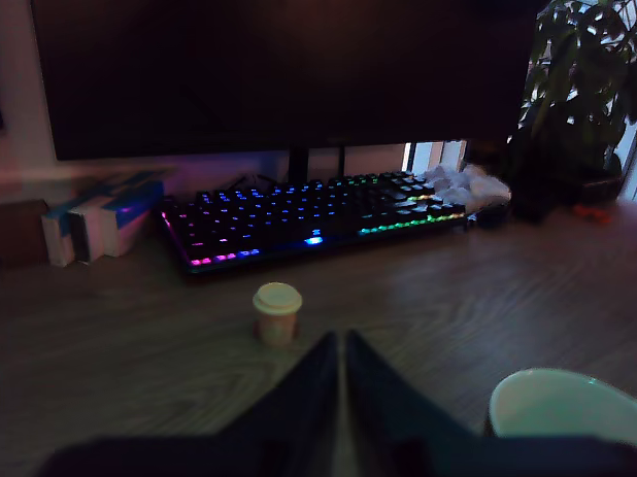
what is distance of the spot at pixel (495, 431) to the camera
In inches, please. 8.0 in
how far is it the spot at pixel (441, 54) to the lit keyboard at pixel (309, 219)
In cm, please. 24.9 cm
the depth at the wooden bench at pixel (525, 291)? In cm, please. 46.7 cm
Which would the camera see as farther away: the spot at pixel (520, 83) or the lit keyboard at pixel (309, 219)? the spot at pixel (520, 83)
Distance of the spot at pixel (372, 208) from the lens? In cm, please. 53.7 cm
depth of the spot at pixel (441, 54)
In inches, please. 21.3 in
